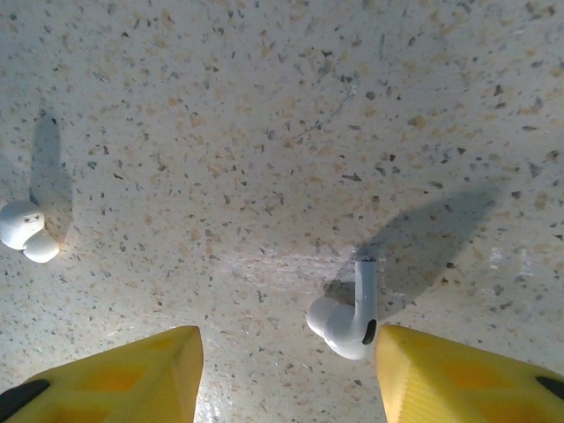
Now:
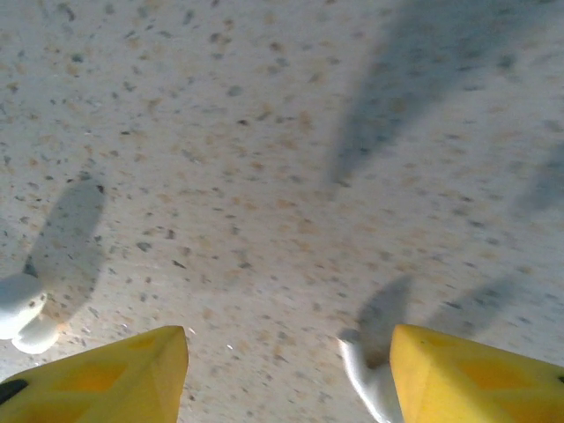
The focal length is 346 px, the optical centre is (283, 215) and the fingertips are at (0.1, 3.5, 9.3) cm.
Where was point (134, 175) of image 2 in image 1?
[70, 104]
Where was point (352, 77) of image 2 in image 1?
out of view
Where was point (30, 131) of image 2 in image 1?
[4, 86]
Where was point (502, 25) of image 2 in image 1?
out of view
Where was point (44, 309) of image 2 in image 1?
[46, 230]
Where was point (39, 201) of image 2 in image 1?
[23, 141]
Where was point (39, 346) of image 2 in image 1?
[42, 257]
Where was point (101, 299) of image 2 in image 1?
[78, 217]
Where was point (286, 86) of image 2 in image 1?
out of view
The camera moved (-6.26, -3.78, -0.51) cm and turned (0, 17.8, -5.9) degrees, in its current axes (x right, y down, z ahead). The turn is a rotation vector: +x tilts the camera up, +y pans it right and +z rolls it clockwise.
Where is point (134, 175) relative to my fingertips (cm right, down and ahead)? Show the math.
In image 1: (70, 104)
Lens distortion: small
With the camera's turn undone = (70, 104) rotated by (0, -17.8, 5.9) degrees = (-102, 36)
Parallax in x = -102 - 134 = -236 px
Pixels from centre = -102 - 283 = -385 px
Depth = (focal length * move right - pixels from centre * move ahead) / parallax = (346 * (-6.26) - (-385) * (-0.51)) / (-236) = (-2165.96 - 196.35) / (-236) = -2362.31 / (-236) = 10.0 cm
Right of the camera = (x - centre x) * depth / focal length = (134 - 283) * 10.0 / 346 = -4.3 cm
Down from the camera = (y - centre y) * depth / focal length = (175 - 215) * 10.0 / 346 = -1.2 cm
From the fingertips = (right, down, depth) - fingertips = (-4.3, -1.2, 10.0) - (0.1, 3.5, 9.3) = (-4.4, -4.7, 0.7) cm
Between the fingers? no
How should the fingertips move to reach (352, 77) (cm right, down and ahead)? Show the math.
In image 1: out of view, so can't triangulate
Estimated depth ≈ 8.7 cm
Right of the camera = (x - centre x) * depth / focal length = (352 - 283) * 8.7 / 346 = 1.7 cm
Down from the camera = (y - centre y) * depth / focal length = (77 - 215) * 8.7 / 346 = -3.5 cm
From the fingertips = (right, down, depth) - fingertips = (1.7, -3.5, 8.7) - (0.1, 3.5, 9.3) = (1.6, -7.0, -0.6) cm
Between the fingers? no
